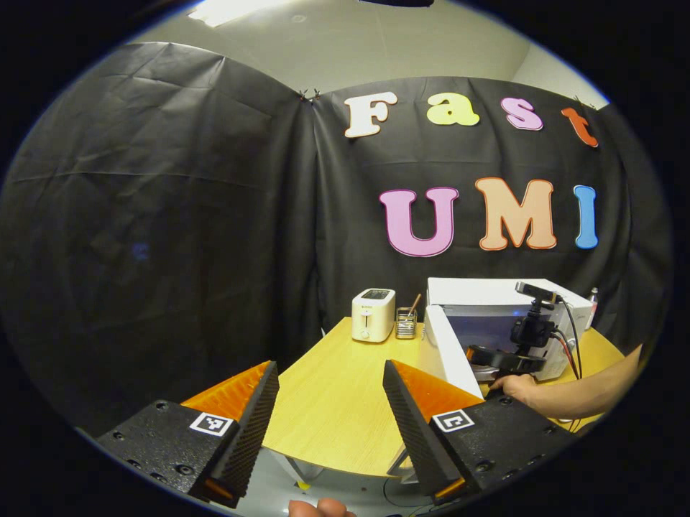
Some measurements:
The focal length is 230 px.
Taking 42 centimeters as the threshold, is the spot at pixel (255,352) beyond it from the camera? Yes.
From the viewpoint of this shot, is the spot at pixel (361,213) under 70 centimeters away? No.
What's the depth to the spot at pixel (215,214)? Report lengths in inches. 23.7 inches.
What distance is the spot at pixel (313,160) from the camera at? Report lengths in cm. Roughly 107.5 centimeters.
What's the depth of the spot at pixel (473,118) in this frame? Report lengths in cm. Depth: 74.0 centimeters.
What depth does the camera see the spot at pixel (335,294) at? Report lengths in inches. Maybe 43.3 inches.
